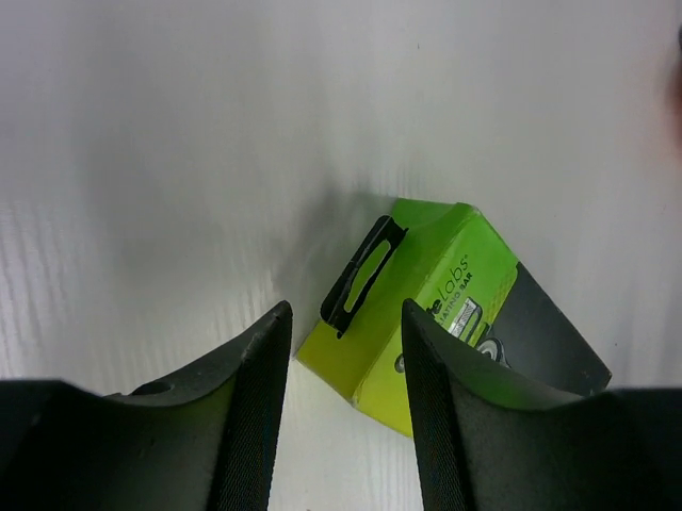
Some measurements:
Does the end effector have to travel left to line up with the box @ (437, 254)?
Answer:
no
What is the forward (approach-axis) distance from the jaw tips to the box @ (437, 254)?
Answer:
In the pointing direction, the distance still to close between the jaws and the box @ (437, 254) is 32 mm.
